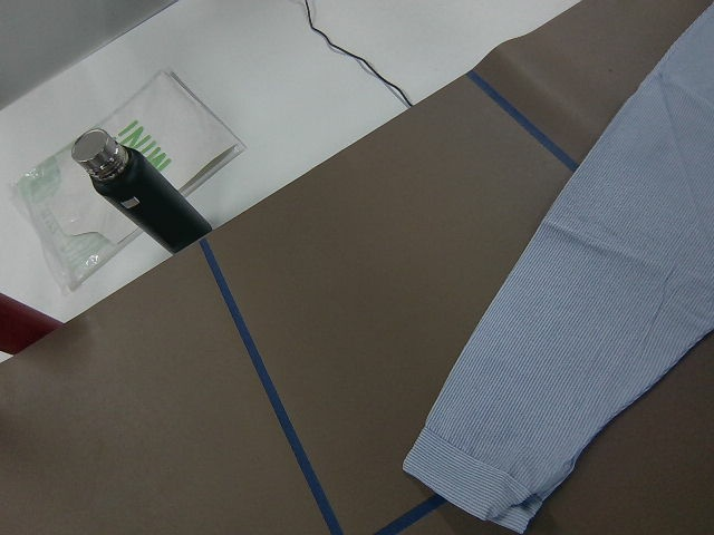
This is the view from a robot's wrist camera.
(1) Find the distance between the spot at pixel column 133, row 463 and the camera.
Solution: about 21.3 in
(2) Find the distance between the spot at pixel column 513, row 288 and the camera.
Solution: about 20.5 in
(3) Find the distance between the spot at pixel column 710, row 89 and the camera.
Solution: about 22.1 in
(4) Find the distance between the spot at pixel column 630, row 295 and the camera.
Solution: about 19.2 in
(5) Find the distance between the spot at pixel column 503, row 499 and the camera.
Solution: about 16.6 in
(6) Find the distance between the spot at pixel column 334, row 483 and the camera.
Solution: about 19.0 in
